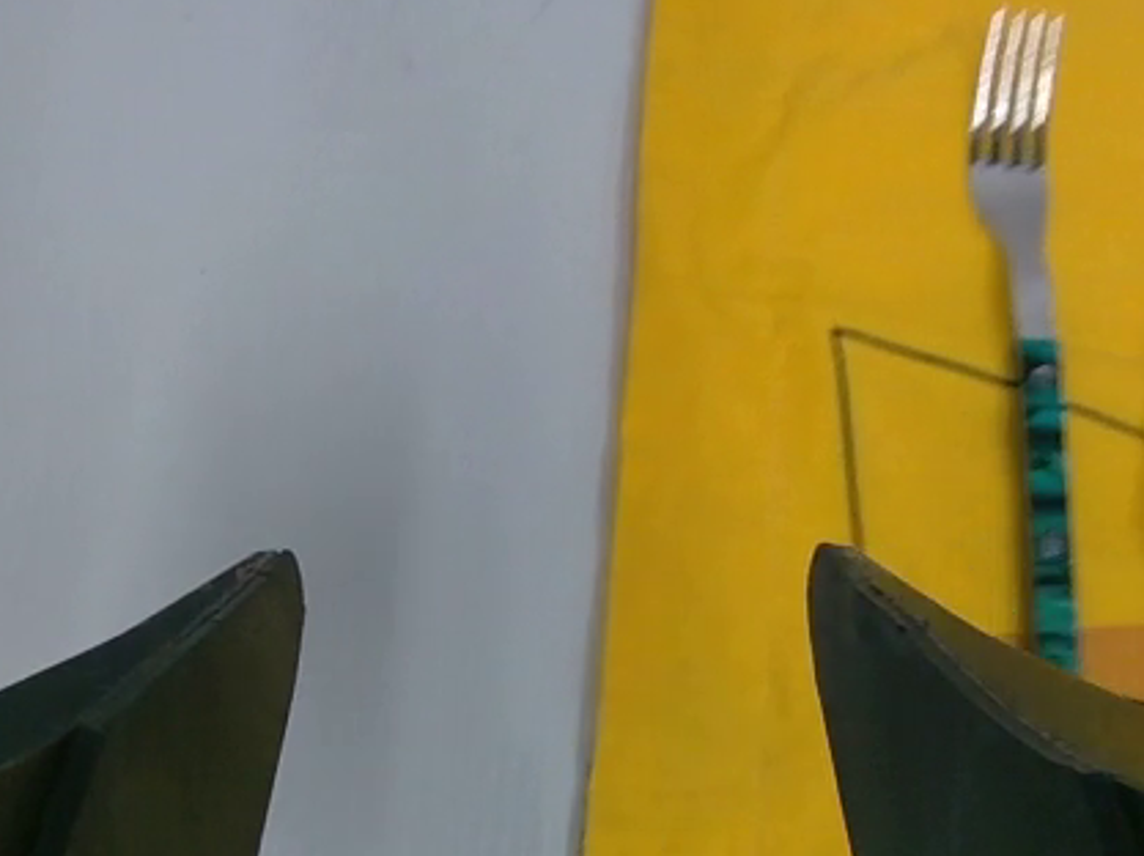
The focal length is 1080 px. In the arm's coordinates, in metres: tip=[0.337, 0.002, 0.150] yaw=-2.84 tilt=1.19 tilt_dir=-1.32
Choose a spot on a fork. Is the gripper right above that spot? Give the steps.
Fork: at (1016, 141)
Where the gripper would land: (498, 671)
Gap right in the image ≈ 0.152 m
Gap up in the image ≈ 0.157 m
Image right, in the arm's axes = (cos(yaw), sin(yaw)) = (cos(-2.84), sin(-2.84)) = (-0.955, -0.297)
Image up, in the arm's axes = (-sin(yaw), cos(yaw)) = (0.297, -0.955)
Move = gap right × image right + gap up × image up = 0.152 × (-0.955, -0.297) + 0.157 × (0.297, -0.955) = (-0.099, -0.195) m
New position = tip + move = (0.337, 0.002) + (-0.099, -0.195) = (0.238, -0.193) m
Length of the move = √((-0.099)² + (-0.195)²) = 0.219 m
Lined up (within 0.02 m)? 0.219 ≥ 0.02, so no
